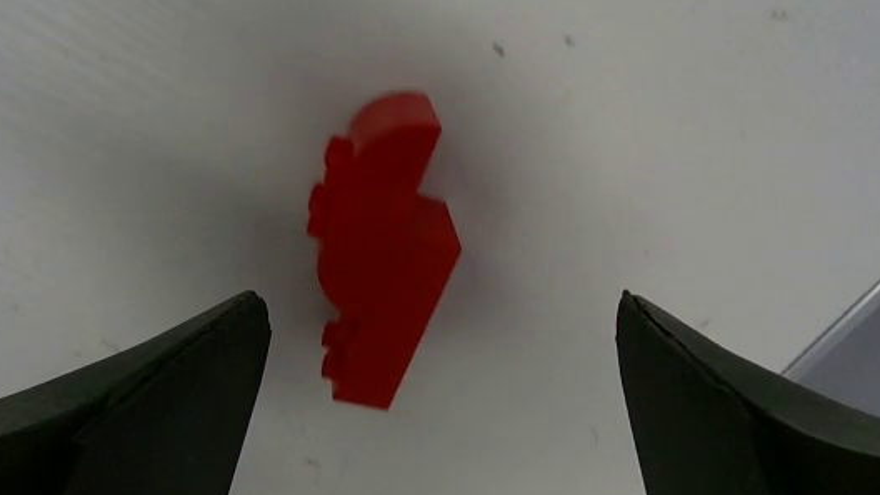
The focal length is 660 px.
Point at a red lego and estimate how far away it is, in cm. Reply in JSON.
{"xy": [389, 239], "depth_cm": 18.4}
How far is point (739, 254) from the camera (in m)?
0.249
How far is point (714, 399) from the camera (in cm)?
9.1
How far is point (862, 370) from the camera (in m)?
0.306
